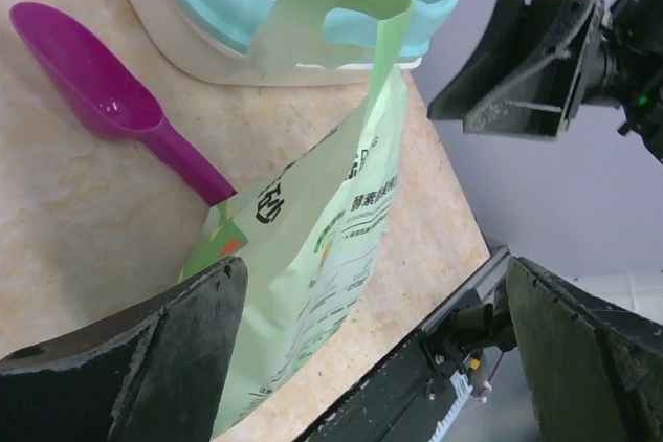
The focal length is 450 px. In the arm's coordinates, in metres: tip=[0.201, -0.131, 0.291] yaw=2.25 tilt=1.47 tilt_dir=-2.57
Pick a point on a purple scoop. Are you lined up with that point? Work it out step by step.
Purple scoop: pixel (102, 93)
Spot straight below the gripper: (94, 384)
Error right in the picture ~ -0.069 m
Error up in the picture ~ 0.217 m
Picture right, in the arm's axes = (cos(yaw), sin(yaw)) = (cos(2.25), sin(2.25)) = (-0.628, 0.778)
Picture up, in the arm's axes = (-sin(yaw), cos(yaw)) = (-0.778, -0.628)
Move = error right * picture right + error up * picture up = -0.069 * (-0.628, 0.778) + 0.217 * (-0.778, -0.628) = (-0.125, -0.190) m
Goal = tip + move = (0.201, -0.131) + (-0.125, -0.190) = (0.076, -0.321) m
Length of the move = sqrt((-0.125)**2 + (-0.190)**2) = 0.227 m
Lined up (within 0.02 m)? 0.227 >= 0.02, so no
